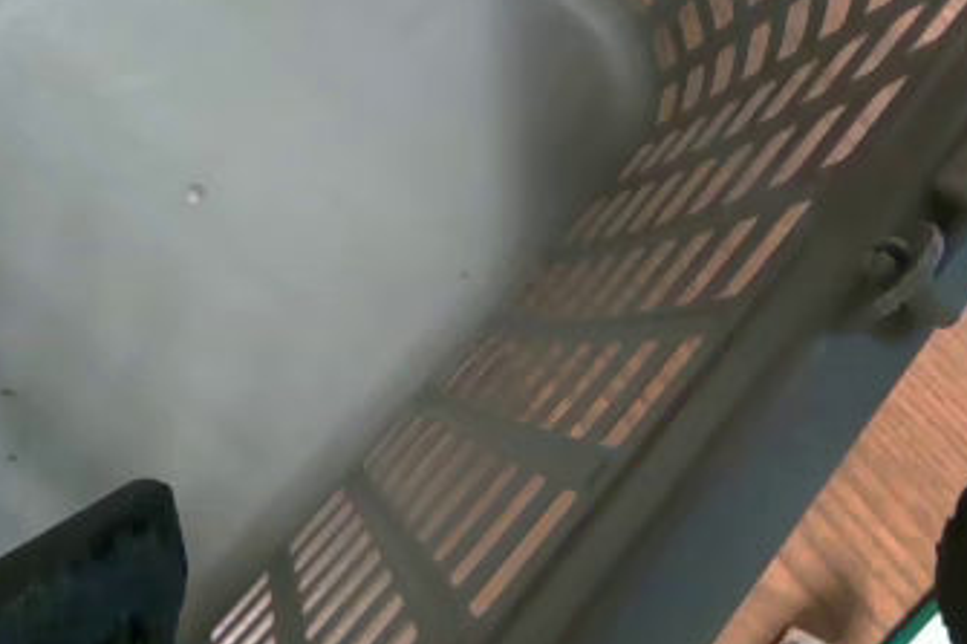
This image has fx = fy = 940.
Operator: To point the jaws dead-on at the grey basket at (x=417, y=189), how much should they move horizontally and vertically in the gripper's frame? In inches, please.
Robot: 2.2 in left, then 3.6 in down.
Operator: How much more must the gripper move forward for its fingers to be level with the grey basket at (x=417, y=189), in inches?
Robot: 10.8 in.
